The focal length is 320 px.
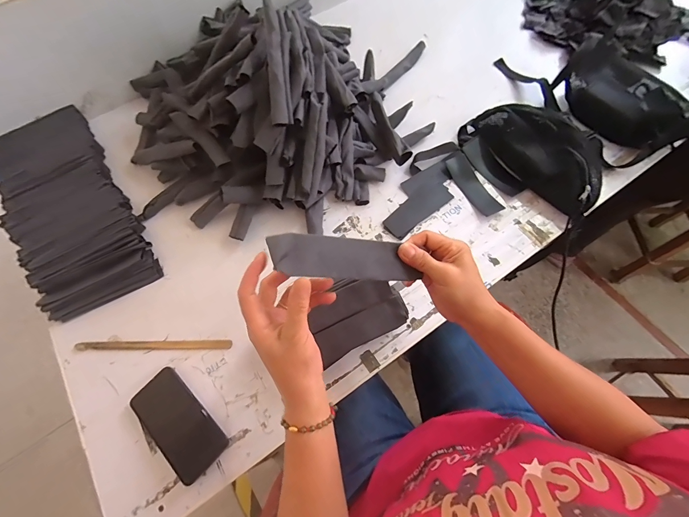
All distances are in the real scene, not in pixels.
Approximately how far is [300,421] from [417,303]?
305 mm

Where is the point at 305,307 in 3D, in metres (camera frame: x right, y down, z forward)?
(-0.039, 0.049, 0.323)

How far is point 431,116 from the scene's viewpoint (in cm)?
74.1

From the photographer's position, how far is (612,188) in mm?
656

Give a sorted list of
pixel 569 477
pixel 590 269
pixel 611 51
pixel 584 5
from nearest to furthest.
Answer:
1. pixel 569 477
2. pixel 611 51
3. pixel 584 5
4. pixel 590 269

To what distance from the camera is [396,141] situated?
658 millimetres

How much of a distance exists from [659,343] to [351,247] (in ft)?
5.154

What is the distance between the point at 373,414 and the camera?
0.560 meters

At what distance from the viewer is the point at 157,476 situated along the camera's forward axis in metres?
0.477

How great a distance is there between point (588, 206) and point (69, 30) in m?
1.179

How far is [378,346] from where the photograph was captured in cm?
54.0

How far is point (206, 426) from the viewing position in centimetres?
49.6

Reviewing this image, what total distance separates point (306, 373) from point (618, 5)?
1078mm

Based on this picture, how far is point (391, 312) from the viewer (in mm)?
500

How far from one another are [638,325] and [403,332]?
4.370ft

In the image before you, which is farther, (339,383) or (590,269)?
(590,269)

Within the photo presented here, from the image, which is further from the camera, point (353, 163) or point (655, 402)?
point (655, 402)

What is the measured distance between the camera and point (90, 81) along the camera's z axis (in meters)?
0.779

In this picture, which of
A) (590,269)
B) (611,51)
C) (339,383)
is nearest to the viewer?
(339,383)

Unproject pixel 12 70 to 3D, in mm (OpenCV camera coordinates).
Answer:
(-704, -398, 682)

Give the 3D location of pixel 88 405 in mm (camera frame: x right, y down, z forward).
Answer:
(-411, 237, 517)

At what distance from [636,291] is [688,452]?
1419 millimetres
